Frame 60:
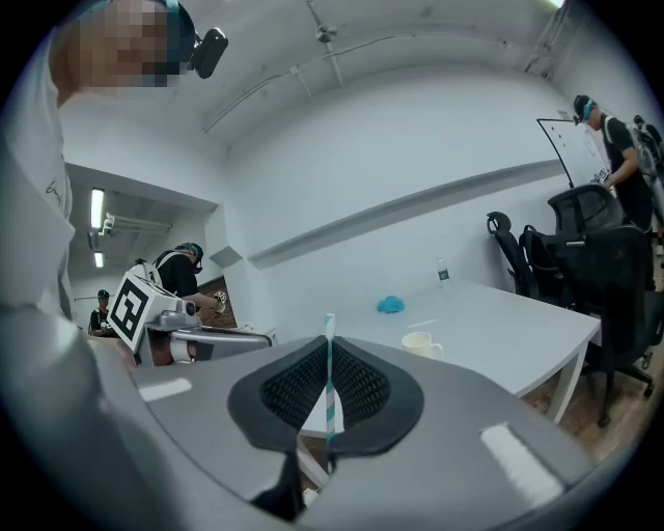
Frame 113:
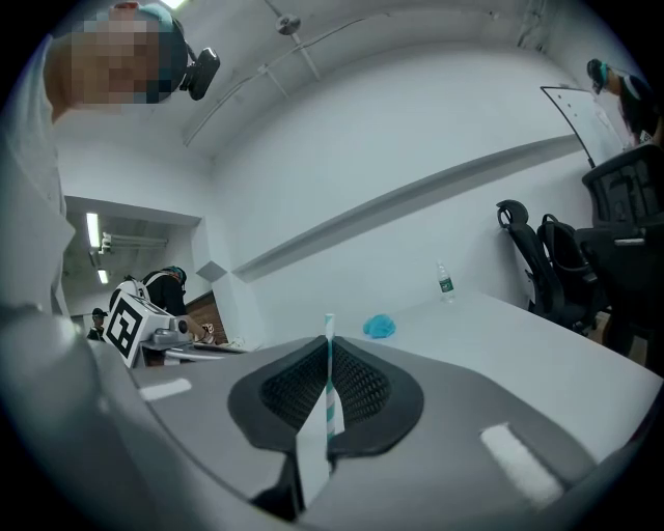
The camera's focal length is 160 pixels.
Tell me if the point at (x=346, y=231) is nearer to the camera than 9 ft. Yes
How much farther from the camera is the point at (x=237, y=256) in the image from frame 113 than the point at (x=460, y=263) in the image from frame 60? 0.9 ft
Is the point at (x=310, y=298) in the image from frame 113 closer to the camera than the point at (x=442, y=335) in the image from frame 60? No
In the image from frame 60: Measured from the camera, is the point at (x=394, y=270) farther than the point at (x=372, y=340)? Yes
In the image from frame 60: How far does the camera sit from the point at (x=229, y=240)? 4.6 ft
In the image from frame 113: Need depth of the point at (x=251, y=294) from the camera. 5.0 ft
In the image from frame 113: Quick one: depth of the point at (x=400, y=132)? 2.9 ft
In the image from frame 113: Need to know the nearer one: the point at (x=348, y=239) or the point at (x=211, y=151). The point at (x=348, y=239)
